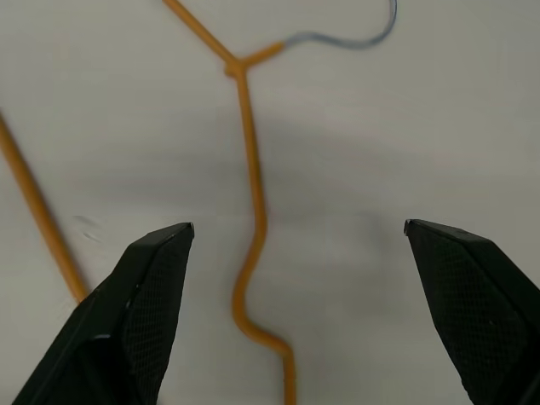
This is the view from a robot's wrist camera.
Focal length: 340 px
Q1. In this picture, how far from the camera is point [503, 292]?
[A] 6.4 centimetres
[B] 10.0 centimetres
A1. A

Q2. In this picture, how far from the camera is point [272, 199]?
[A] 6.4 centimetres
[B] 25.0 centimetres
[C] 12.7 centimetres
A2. C

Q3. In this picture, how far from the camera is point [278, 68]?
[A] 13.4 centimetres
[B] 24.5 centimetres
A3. A

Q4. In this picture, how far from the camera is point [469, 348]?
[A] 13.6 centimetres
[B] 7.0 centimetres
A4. B

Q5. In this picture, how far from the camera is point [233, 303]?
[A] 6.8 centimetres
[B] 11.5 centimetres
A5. B

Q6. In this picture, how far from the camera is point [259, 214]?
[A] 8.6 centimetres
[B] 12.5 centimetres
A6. B

